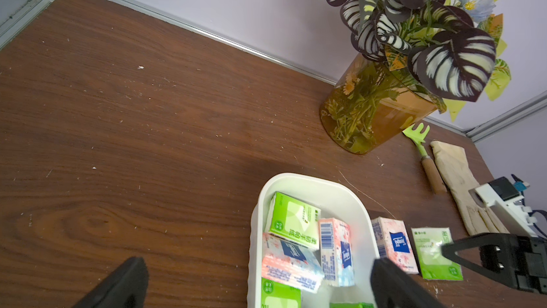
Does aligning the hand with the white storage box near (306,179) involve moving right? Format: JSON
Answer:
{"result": true}
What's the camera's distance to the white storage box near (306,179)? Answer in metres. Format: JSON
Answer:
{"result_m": 0.302}
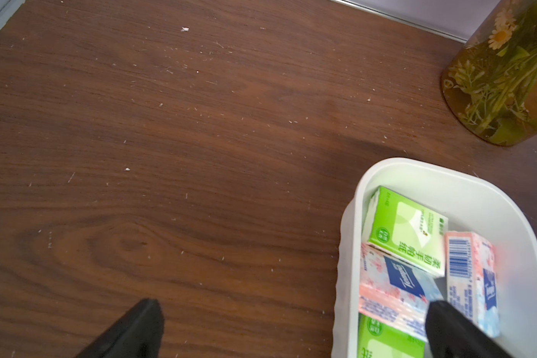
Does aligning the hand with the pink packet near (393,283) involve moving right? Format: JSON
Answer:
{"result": true}
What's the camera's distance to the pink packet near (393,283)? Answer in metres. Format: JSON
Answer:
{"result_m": 0.194}
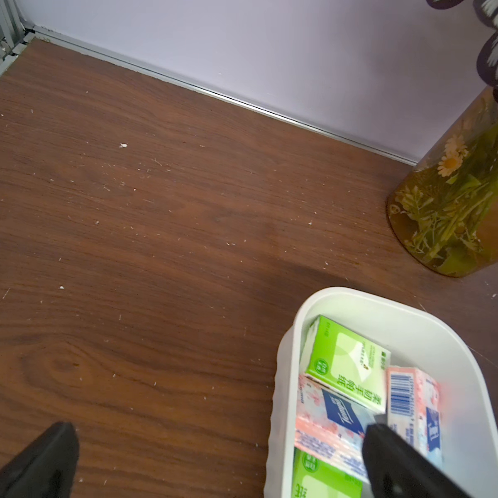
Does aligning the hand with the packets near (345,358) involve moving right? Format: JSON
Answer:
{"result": true}
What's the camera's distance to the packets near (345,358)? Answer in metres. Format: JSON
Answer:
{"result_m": 0.242}
